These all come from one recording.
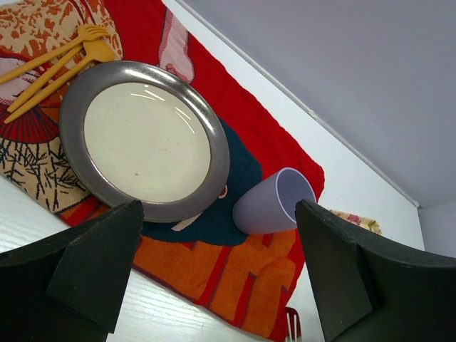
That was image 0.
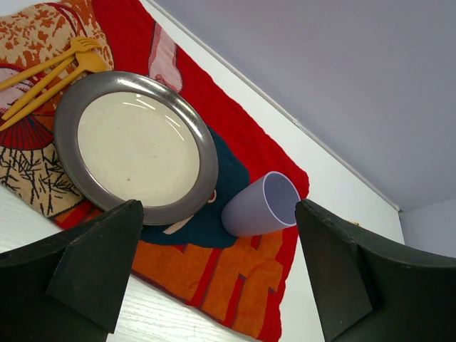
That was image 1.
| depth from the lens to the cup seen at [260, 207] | 36 centimeters |
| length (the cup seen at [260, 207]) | 12 centimeters |
